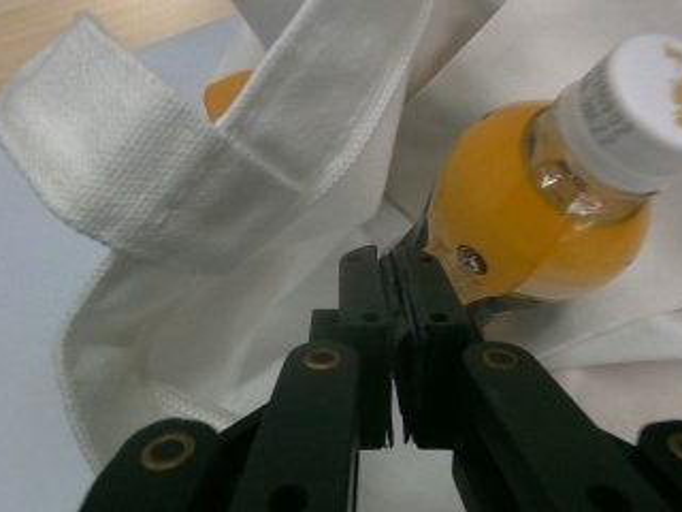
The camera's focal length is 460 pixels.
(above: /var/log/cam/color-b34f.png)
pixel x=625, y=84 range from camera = 0.09 metres
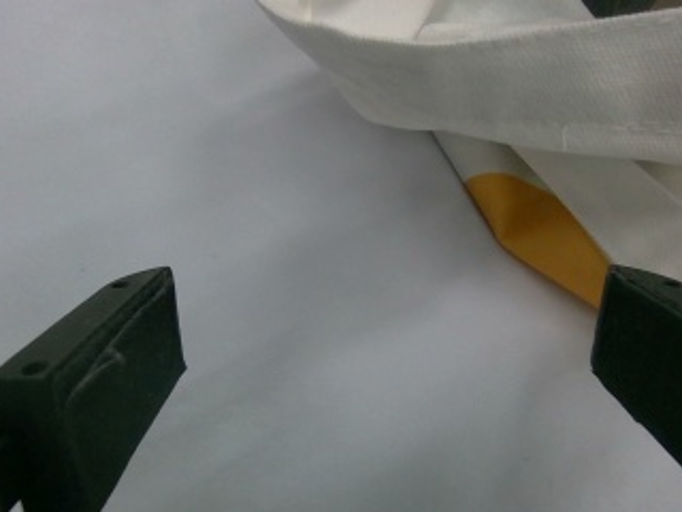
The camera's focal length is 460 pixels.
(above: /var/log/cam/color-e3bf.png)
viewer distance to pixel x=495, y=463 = 0.15 metres
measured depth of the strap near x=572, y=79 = 0.10 metres
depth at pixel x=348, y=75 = 0.13 metres
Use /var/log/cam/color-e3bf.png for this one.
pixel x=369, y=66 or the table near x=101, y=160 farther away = the table near x=101, y=160
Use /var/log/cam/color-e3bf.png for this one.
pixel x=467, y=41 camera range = 0.10 metres
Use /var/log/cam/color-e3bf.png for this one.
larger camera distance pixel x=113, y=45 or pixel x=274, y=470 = pixel x=113, y=45
